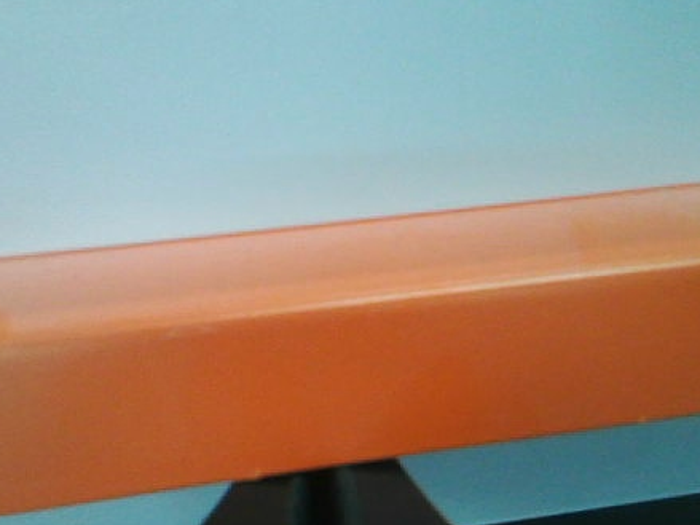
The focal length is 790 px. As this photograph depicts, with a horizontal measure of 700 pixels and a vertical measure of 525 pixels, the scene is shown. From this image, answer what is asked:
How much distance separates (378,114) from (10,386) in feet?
0.20

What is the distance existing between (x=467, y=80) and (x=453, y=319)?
0.04 metres

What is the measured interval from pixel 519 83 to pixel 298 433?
0.192 feet

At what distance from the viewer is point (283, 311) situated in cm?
8.8

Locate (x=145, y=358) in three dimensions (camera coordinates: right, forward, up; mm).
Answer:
(-22, 86, -11)

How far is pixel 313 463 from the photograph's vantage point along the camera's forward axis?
9.2 centimetres

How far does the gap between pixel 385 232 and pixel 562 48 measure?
3.6 cm

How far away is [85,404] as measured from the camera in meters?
0.09

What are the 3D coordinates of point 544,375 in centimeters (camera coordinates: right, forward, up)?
(2.3, 9.4, -1.3)

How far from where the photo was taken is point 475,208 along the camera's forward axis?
0.393ft

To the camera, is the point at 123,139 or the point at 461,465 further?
the point at 461,465

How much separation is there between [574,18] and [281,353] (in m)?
0.06

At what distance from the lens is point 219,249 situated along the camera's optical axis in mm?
109

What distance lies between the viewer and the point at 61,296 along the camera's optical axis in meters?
0.10

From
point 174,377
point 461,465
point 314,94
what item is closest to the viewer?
point 174,377

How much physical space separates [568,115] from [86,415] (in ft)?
0.26

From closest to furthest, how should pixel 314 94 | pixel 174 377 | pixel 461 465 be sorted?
1. pixel 174 377
2. pixel 314 94
3. pixel 461 465

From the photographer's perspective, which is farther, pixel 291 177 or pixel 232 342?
pixel 291 177

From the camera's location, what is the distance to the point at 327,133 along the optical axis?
11.0cm

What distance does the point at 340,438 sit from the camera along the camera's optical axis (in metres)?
0.09

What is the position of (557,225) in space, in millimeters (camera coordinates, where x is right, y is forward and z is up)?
(28, 109, 5)

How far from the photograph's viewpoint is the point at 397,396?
0.09m
